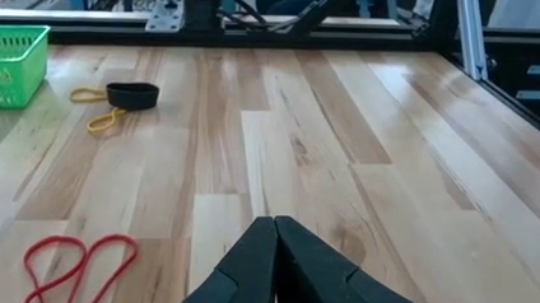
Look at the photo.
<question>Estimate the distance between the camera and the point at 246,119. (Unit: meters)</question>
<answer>0.43 m</answer>
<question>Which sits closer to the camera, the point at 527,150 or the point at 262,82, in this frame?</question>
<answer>The point at 527,150</answer>
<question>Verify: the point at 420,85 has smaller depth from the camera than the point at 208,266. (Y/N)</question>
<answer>N</answer>
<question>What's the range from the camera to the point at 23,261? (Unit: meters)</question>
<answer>0.25 m</answer>
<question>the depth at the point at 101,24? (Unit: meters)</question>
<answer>0.63 m</answer>
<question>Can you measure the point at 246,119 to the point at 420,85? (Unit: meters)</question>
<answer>0.24 m</answer>
